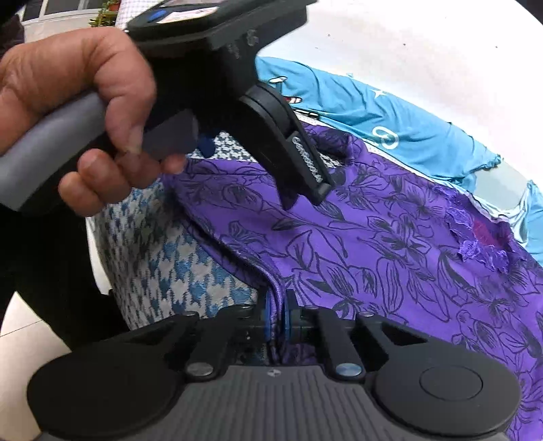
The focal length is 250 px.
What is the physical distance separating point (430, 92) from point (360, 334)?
0.706 m

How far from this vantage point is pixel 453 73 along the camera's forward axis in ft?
1.407

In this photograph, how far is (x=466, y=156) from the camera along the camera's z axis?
434 mm

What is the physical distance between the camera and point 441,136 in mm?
476

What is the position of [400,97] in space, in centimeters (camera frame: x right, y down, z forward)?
(35.4, -38.4, 56.5)

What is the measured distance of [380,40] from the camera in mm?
536

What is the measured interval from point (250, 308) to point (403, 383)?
69 millimetres

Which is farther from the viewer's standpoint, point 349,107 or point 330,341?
point 349,107

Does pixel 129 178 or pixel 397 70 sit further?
pixel 397 70

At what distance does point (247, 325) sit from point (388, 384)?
0.181 feet

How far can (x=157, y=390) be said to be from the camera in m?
0.045

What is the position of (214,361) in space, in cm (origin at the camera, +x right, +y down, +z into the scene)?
(-1.5, 3.3, 5.9)

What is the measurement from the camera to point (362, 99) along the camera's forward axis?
59.4cm

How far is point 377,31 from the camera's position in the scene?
52.8 centimetres

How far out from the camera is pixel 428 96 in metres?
0.508

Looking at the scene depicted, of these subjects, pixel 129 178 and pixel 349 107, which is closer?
pixel 129 178

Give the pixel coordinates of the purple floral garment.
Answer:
[390, 244]

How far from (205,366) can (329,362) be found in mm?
32
